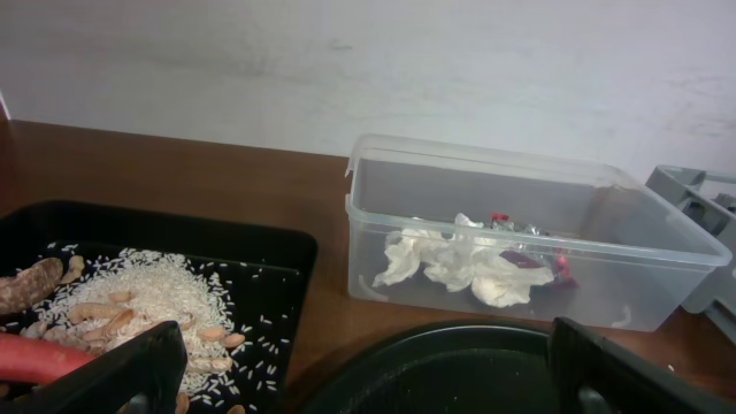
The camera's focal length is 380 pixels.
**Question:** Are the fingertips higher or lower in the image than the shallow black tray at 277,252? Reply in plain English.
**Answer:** The fingertips are lower in the image.

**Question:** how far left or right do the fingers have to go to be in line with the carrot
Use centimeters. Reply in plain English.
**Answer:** My estimate is 20.3 cm to the left.

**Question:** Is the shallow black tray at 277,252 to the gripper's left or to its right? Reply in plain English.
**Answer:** From what I can see, left.

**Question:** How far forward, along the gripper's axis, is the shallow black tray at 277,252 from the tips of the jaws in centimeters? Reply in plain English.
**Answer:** 22.9 cm more.

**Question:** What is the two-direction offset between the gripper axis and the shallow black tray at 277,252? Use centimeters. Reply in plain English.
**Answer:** Move the gripper 8.6 cm to the left and 12.1 cm down.

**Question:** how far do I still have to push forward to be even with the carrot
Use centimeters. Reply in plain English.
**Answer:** That'd be 9.1 cm.

